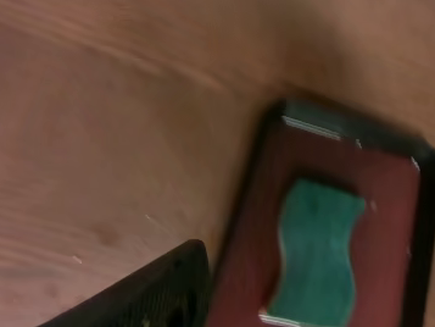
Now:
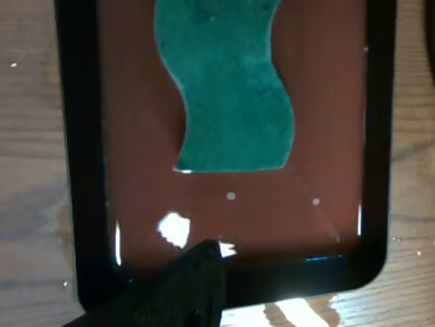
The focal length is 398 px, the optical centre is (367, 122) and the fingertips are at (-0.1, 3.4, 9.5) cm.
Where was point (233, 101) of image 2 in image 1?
[317, 272]
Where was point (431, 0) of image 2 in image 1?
out of view
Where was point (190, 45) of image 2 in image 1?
[302, 226]
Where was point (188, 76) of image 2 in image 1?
[293, 248]
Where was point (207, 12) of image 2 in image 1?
[317, 206]
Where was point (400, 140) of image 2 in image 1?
out of view
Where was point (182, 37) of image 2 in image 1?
[298, 219]
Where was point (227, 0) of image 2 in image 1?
[331, 201]
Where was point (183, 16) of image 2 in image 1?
[301, 206]
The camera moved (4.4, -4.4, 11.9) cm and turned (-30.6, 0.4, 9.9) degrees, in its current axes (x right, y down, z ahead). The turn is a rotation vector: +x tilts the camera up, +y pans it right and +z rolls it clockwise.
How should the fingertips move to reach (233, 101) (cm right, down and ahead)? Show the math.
Same point in image 1: (317, 272)
Lens distortion: small
With the camera's turn undone = (317, 272) rotated by (30.6, -0.4, -9.9) degrees = (324, 59)
Disparity in x = 324 - 233 = 91 px
Pixels from centre = 324 - 367 = -43 px
Depth = (focal length × move right - pixels from centre × move ahead) / disparity = (398 × 4.4 - (-43) × 11.9) / 91 = (1751.2 - (-511.7)) / 91 = 2262.9 / 91 = 24.9 cm
Right of the camera = (x - centre x) × depth / focal length = (233 - 367) × 24.9 / 398 = -8.4 cm
Down from the camera = (y - centre y) × depth / focal length = (101 - 122) × 24.9 / 398 = -1.3 cm
From the fingertips = (right, down, depth) - fingertips = (-8.4, -1.3, 24.9) - (-0.1, 3.4, 9.5) = (-8.3, -4.7, 15.4) cm
Between the fingers? no
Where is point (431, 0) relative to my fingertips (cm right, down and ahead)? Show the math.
Same point in image 1: out of view, so can't triangulate
Depth by eye ≈ 30.6 cm
Right of the camera = (x - centre x) × depth / focal length = (431 - 367) × 30.6 / 398 = 4.9 cm
Down from the camera = (y - centre y) × depth / focal length = (0 - 122) × 30.6 / 398 = -9.4 cm
From the fingertips = (right, down, depth) - fingertips = (4.9, -9.4, 30.6) - (-0.1, 3.4, 9.5) = (5.0, -12.8, 21.1) cm
Between the fingers? no
